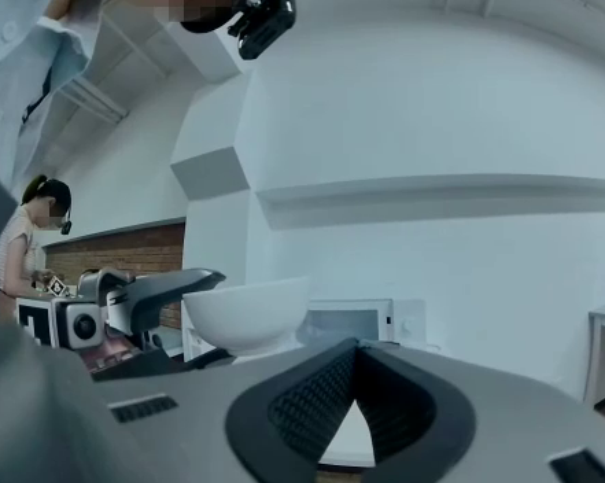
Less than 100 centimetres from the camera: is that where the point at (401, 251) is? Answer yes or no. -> Yes
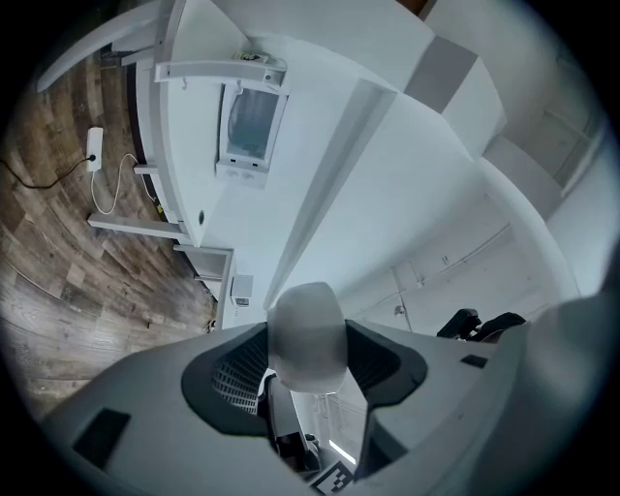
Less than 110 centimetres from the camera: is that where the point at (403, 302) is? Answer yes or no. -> No
